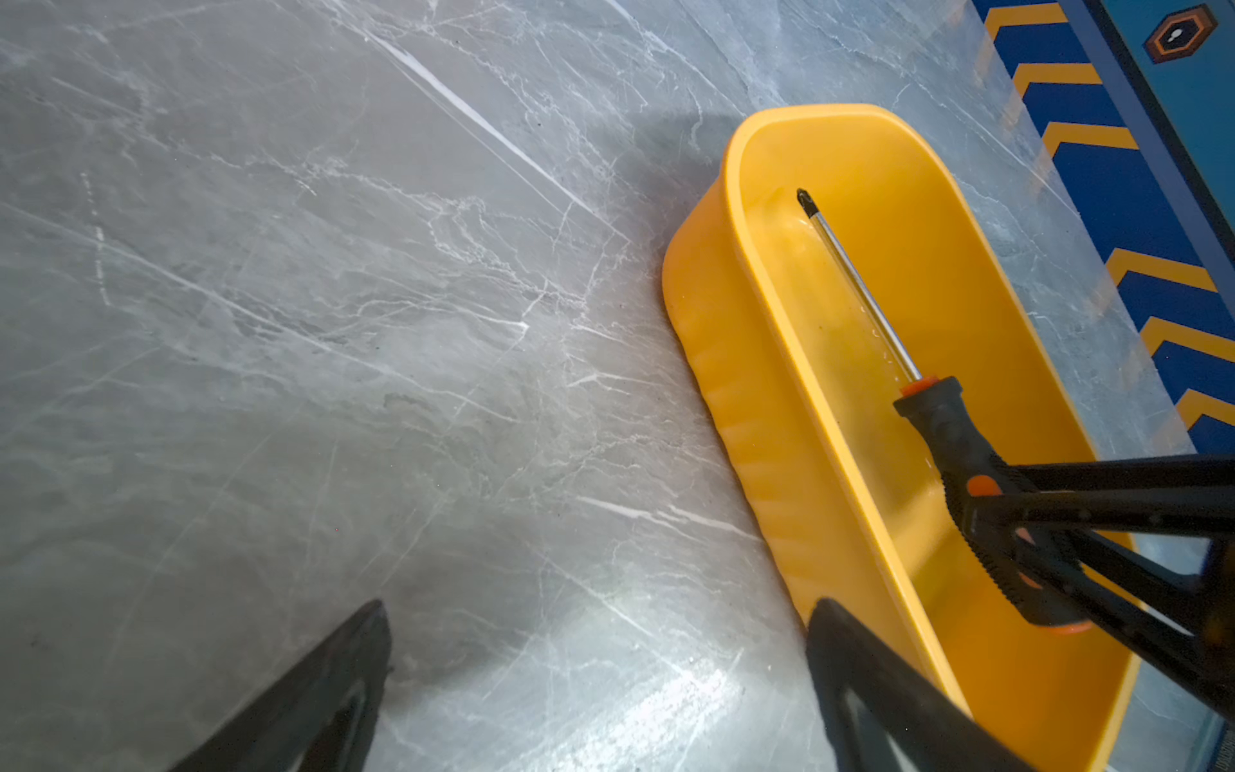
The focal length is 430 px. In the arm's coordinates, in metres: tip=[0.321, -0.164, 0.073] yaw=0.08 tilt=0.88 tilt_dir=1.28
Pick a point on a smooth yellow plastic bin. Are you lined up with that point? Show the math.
Smooth yellow plastic bin: pixel (799, 376)
Spot straight below the gripper: (527, 598)
Offset right in the image: about 0.066 m
Offset up in the image: about 0.063 m
Image right, in the arm's axes = (cos(yaw), sin(yaw)) = (cos(0.08), sin(0.08)) = (0.997, 0.080)
Image up, in the arm's axes = (-sin(yaw), cos(yaw)) = (-0.080, 0.997)
Move = offset right * image right + offset up * image up = 0.066 * (0.997, 0.080) + 0.063 * (-0.080, 0.997) = (0.061, 0.068) m
New position = tip + move = (0.321, -0.164) + (0.061, 0.068) = (0.382, -0.096) m
Distance to move = sqrt(0.061^2 + 0.068^2) = 0.091 m
Lined up (within 0.02 m)? 0.091 >= 0.02, so no
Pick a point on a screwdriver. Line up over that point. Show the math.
Screwdriver: pixel (975, 473)
Spot straight below the gripper: (527, 598)
Offset right in the image: about 0.167 m
Offset up in the image: about 0.040 m
Image right, in the arm's axes = (cos(yaw), sin(yaw)) = (cos(0.08), sin(0.08)) = (0.997, 0.080)
Image up, in the arm's axes = (-sin(yaw), cos(yaw)) = (-0.080, 0.997)
Move = offset right * image right + offset up * image up = 0.167 * (0.997, 0.080) + 0.040 * (-0.080, 0.997) = (0.163, 0.053) m
New position = tip + move = (0.321, -0.164) + (0.163, 0.053) = (0.484, -0.111) m
Distance to move = sqrt(0.163^2 + 0.053^2) = 0.171 m
Already lined up (within 0.02 m)? 0.171 >= 0.02, so no
